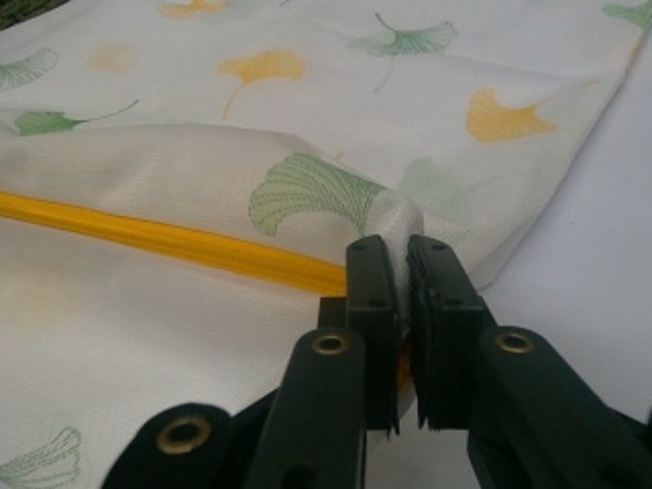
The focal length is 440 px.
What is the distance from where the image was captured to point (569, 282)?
0.535ft

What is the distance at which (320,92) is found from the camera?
0.254 meters

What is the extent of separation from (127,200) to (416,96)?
155 mm

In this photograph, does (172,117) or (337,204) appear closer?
(337,204)

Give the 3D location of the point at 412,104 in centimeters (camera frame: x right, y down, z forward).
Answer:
(4.7, -7.5, 23.4)

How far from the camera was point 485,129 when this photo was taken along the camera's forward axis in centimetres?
21.4

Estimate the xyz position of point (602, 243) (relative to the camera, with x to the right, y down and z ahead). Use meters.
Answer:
(0.111, 0.000, 0.169)

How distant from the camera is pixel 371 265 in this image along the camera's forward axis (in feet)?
0.297

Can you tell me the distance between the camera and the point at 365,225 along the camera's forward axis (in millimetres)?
131

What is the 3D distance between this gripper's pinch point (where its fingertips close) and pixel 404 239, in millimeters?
11

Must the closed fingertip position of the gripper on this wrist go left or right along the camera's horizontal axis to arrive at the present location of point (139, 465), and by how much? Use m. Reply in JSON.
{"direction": "left", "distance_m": 0.039}

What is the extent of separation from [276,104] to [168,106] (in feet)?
0.222

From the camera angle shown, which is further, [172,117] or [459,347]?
[172,117]

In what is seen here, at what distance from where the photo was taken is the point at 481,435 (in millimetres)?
69

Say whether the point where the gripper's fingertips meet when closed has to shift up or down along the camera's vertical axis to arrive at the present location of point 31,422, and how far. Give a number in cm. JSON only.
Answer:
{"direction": "down", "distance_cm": 5.4}

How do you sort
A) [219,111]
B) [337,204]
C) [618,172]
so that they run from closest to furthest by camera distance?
[337,204] → [618,172] → [219,111]

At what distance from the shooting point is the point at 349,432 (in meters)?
0.053

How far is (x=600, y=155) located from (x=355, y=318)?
0.176 m

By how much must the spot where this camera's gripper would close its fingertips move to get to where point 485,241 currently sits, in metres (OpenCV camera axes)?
(0.047, -0.008, 0.062)

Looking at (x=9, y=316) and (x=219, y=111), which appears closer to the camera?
(x=9, y=316)

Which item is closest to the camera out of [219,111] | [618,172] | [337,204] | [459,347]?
[459,347]

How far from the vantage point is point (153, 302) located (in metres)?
0.169

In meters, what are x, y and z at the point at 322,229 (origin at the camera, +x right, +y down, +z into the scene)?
(-0.001, -0.005, 0.136)

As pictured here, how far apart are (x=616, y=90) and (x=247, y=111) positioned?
0.197 metres

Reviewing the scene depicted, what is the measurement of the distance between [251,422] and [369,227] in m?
0.078

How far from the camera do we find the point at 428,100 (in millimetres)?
235
